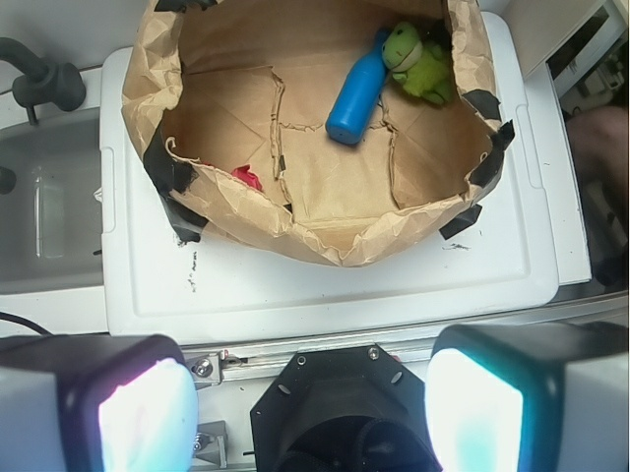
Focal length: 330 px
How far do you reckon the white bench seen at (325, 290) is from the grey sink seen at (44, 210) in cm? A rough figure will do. 32 cm
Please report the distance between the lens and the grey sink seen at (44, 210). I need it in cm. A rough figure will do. 35 cm
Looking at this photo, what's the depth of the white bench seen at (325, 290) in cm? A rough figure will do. 29 cm
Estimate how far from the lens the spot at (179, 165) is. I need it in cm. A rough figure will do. 17 cm
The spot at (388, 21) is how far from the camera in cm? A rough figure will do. 27 cm
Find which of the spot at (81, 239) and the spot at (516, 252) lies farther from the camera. the spot at (81, 239)
